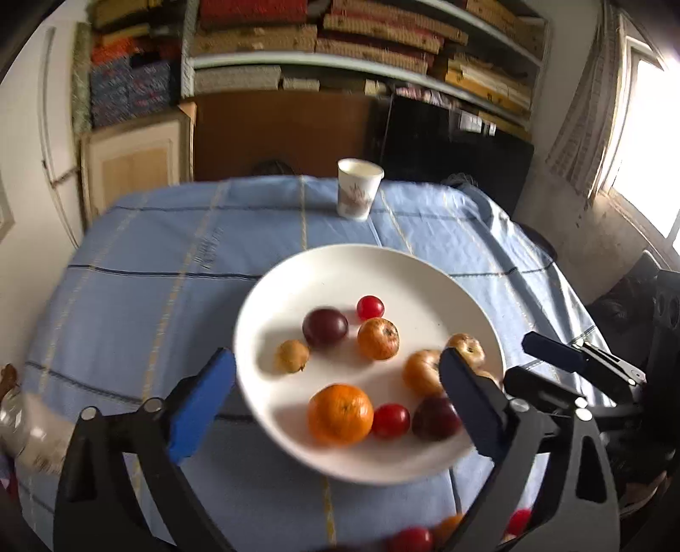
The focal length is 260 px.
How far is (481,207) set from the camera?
53.7 cm

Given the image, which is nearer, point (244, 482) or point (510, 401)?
point (510, 401)

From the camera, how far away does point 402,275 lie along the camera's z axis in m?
0.312

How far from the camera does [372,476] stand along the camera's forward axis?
5.32 inches

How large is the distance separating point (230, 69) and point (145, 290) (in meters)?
1.111

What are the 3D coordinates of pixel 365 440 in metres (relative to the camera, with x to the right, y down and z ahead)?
(0.023, 0.124, 0.174)

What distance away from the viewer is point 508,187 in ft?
4.086

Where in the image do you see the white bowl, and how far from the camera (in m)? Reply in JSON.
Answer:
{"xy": [297, 271], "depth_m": 0.276}

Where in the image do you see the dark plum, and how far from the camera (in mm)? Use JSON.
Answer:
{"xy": [324, 327], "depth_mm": 221}

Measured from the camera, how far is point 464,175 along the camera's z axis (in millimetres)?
1181

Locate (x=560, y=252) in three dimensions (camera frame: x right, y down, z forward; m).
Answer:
(1.316, -0.163, 1.111)

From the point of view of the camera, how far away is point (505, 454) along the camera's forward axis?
46 millimetres

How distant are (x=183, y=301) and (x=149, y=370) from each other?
9.1cm

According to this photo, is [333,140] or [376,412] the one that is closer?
[376,412]

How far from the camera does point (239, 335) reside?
0.653 ft

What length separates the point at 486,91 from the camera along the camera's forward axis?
3.039ft

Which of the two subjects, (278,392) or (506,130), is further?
(506,130)

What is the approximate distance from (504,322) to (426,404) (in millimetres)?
210

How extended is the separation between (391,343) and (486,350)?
112 millimetres
